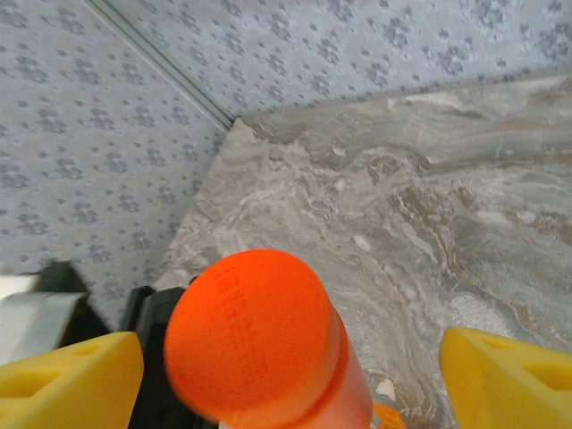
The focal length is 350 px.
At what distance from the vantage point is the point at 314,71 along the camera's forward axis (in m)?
0.61

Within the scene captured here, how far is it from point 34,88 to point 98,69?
0.12 m

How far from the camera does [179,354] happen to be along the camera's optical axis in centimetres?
9.8

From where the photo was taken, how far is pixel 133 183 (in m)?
0.74

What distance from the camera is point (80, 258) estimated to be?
678 millimetres

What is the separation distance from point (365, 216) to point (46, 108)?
1.917 ft

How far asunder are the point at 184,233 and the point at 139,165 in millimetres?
177

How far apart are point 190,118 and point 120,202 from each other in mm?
255

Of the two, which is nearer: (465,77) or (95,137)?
(465,77)

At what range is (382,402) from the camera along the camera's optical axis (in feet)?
1.19

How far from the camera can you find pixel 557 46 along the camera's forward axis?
0.41m

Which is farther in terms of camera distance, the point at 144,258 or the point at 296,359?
the point at 144,258

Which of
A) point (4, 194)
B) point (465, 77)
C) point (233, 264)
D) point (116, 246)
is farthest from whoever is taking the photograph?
point (116, 246)

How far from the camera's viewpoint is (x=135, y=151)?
73.6 centimetres

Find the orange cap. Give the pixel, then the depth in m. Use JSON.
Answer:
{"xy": [250, 331], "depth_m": 0.098}

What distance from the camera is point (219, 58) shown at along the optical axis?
2.267 feet

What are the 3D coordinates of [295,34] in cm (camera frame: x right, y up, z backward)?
(1.3, 29.0, -55.7)

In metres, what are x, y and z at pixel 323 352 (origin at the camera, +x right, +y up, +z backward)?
(0.010, -0.036, -0.092)
